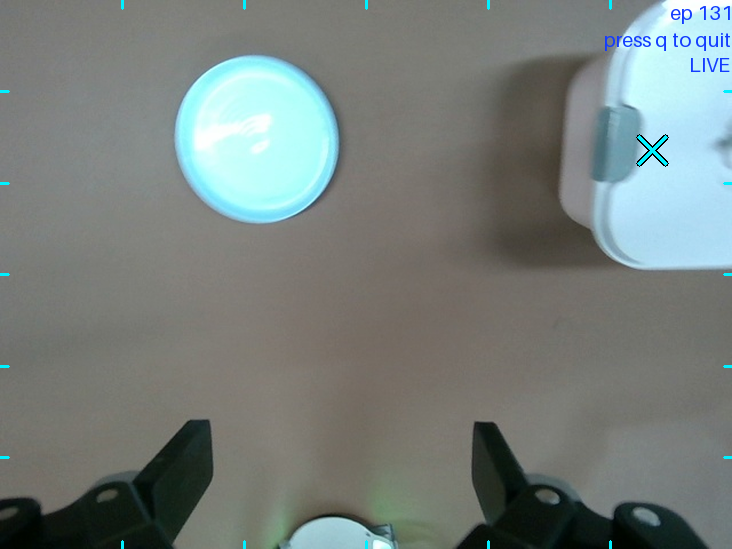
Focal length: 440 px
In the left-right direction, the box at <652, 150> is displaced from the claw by 10.5 in to the right.
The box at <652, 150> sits 15.7 in from the camera.
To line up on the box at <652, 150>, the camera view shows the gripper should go up.
